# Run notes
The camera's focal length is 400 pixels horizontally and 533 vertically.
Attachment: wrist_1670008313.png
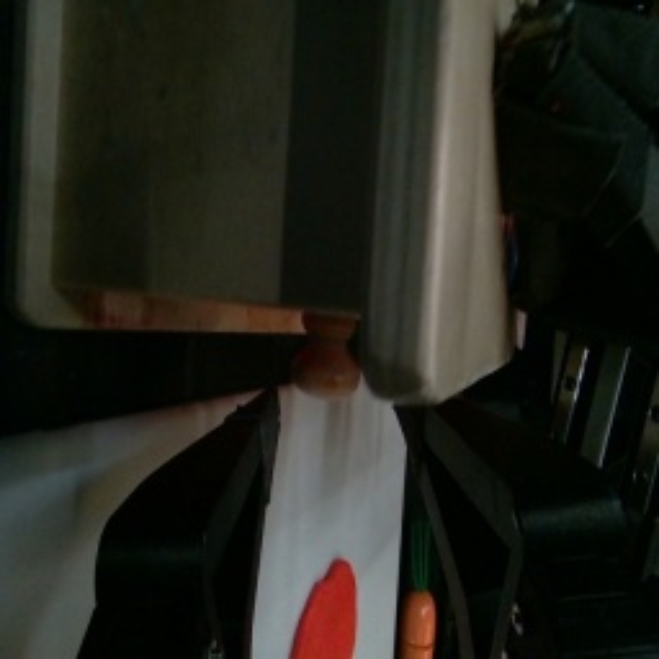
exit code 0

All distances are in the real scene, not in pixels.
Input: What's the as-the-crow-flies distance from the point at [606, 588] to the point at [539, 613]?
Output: about 1.3 centimetres
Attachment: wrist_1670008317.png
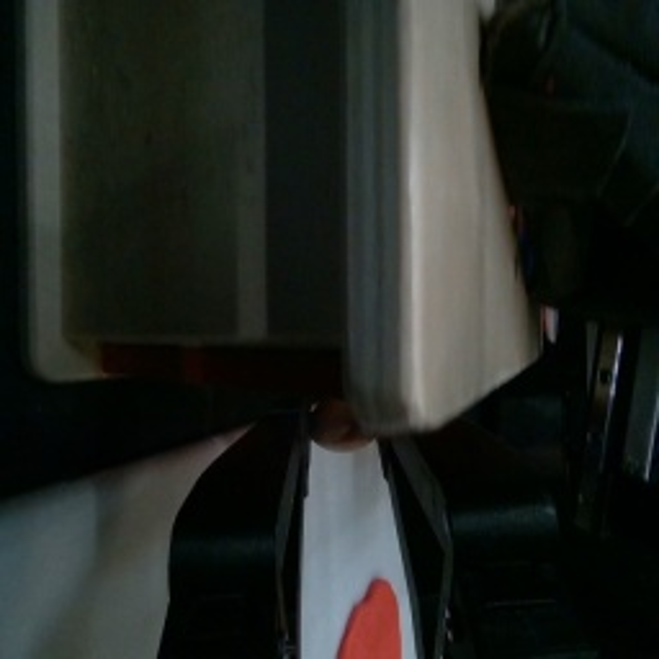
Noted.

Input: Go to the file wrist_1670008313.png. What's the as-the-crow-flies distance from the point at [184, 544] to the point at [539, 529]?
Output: about 6.4 centimetres
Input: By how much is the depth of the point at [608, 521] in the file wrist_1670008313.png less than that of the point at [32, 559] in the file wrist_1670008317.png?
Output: 2.4 centimetres
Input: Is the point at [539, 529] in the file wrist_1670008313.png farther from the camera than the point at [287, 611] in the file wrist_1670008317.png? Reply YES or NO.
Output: NO
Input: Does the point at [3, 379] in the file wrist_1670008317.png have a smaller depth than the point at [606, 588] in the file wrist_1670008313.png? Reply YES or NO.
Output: NO
